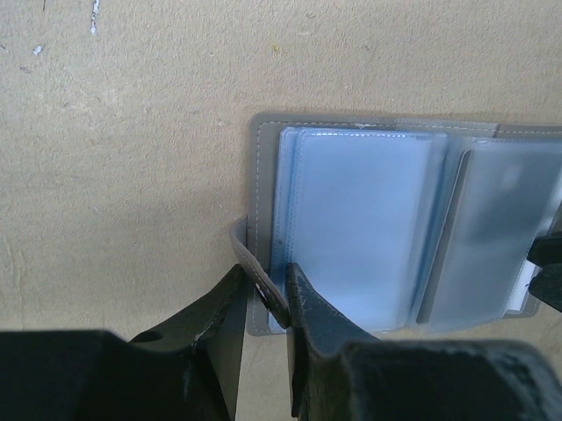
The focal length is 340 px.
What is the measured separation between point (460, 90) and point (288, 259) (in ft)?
0.331

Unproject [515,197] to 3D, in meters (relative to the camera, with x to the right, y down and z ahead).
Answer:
(0.103, -0.007, 0.150)

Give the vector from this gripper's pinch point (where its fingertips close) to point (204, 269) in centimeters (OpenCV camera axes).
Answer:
(-2.8, 0.0, 0.3)

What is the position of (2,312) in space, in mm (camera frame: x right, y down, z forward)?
(-121, 42, 144)

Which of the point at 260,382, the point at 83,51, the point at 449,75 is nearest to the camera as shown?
the point at 83,51

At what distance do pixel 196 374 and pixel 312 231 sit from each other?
0.096 m

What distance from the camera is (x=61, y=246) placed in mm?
138

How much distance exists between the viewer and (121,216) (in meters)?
0.137

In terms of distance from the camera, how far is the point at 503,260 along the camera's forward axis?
0.532 ft

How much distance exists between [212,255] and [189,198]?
2.7cm

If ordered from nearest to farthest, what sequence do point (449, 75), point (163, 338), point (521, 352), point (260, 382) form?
point (521, 352) → point (163, 338) → point (449, 75) → point (260, 382)

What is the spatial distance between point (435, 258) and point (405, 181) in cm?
4.2

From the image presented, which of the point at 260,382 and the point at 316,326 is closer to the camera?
the point at 316,326

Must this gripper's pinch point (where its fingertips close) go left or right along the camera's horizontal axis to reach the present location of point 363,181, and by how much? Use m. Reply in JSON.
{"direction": "right", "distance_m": 0.040}

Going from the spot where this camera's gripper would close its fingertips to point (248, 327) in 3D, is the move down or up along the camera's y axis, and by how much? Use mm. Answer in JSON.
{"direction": "down", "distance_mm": 30}

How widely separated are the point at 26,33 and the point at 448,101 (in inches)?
6.19

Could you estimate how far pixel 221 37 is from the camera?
0.121 m

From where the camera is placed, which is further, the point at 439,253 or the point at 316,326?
the point at 439,253

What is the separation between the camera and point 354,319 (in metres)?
0.162

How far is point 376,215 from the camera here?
0.146 meters

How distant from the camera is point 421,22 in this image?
13.0cm

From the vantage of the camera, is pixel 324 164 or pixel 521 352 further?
pixel 324 164

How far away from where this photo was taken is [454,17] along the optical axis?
0.131 m

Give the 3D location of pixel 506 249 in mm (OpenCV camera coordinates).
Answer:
(105, 17, 160)

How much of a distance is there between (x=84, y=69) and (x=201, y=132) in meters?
0.044

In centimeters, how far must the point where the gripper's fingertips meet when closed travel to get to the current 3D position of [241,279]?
2.8

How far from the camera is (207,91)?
127mm
